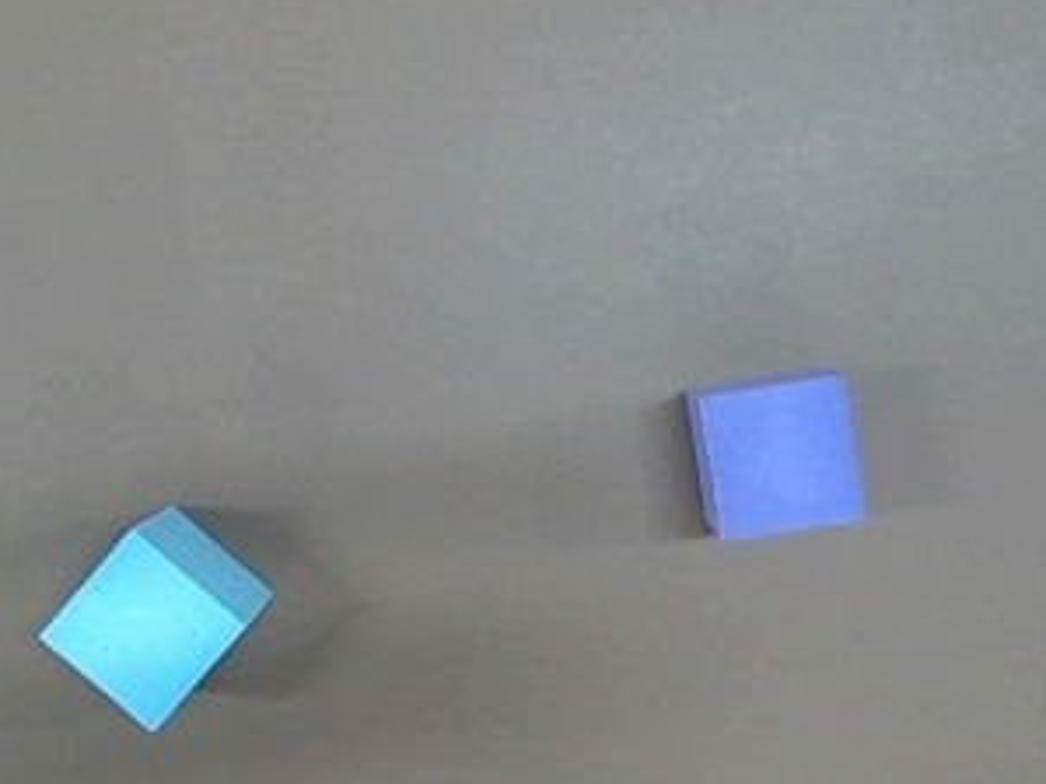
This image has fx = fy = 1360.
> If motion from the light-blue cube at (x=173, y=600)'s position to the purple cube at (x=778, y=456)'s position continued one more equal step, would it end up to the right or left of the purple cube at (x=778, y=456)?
Right.
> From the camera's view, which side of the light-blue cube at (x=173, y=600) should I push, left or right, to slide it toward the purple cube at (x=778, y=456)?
Left.
